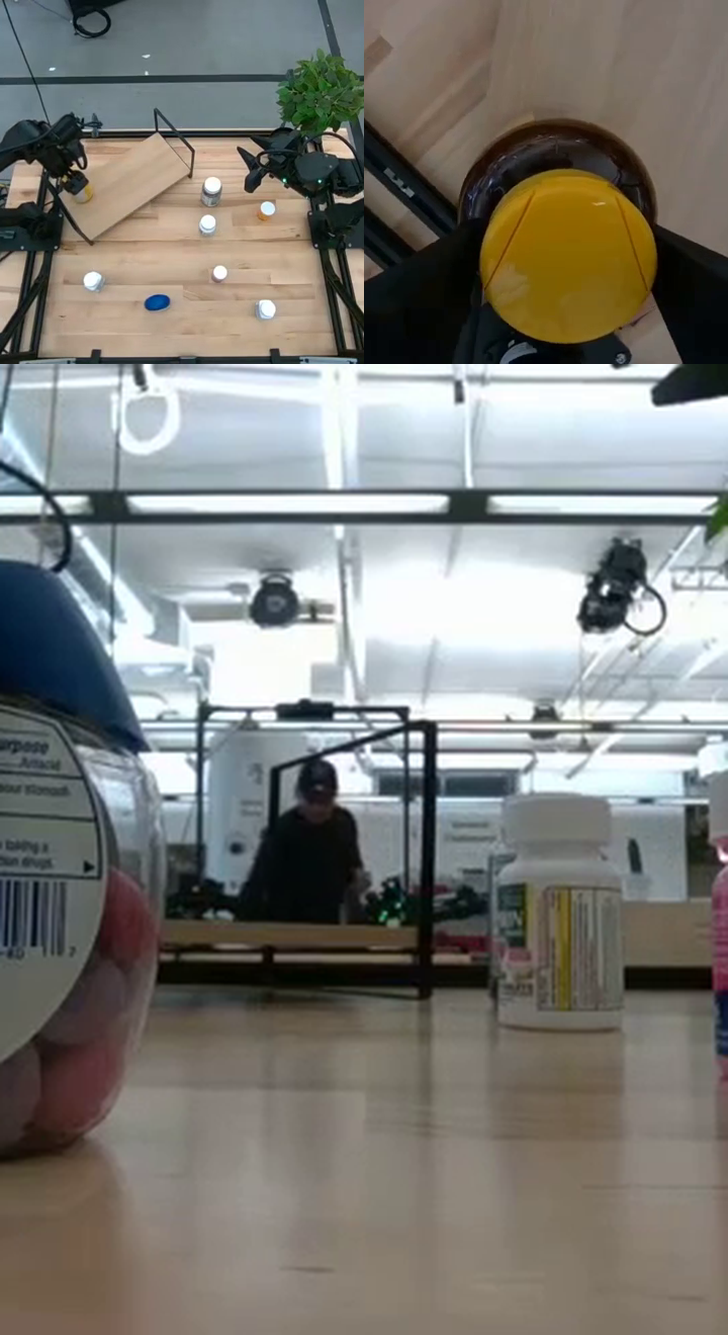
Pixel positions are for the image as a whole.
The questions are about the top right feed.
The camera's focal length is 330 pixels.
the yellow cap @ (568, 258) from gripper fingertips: 2.6 cm
